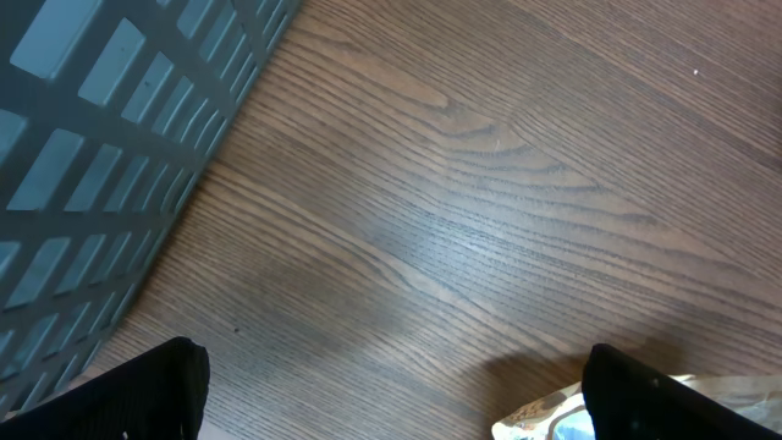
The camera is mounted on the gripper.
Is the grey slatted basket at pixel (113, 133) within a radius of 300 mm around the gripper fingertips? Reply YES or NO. YES
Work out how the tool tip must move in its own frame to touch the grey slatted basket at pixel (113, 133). left: 100 mm; up: 38 mm; forward: 70 mm
